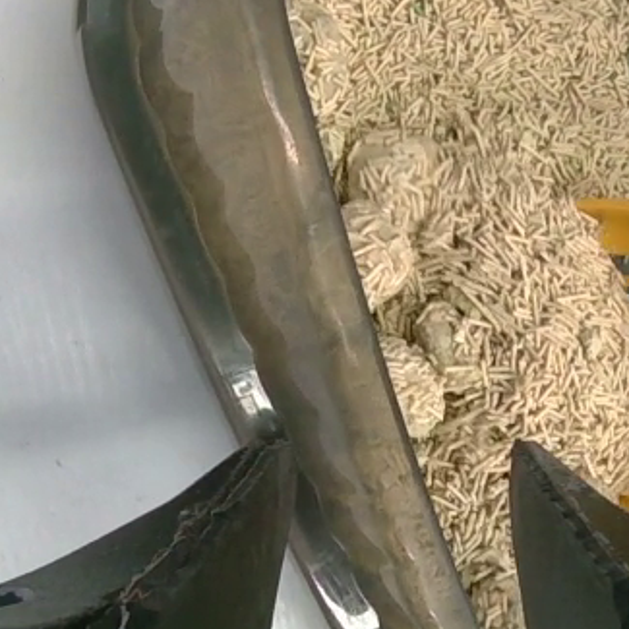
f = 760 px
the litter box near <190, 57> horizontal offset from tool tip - 0.042 meters left
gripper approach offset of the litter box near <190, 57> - 0.063 meters
